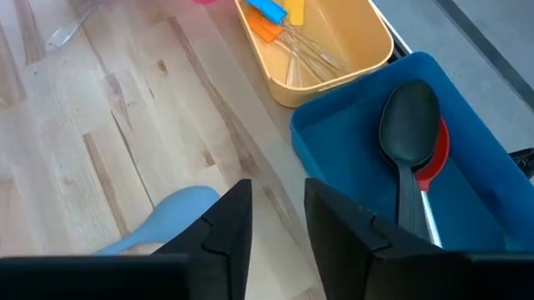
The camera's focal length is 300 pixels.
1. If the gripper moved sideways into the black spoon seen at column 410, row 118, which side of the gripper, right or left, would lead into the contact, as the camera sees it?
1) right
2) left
1
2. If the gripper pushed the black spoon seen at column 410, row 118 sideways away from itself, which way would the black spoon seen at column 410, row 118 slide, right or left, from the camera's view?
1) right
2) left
1
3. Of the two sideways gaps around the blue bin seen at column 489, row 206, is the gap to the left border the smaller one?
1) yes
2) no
2
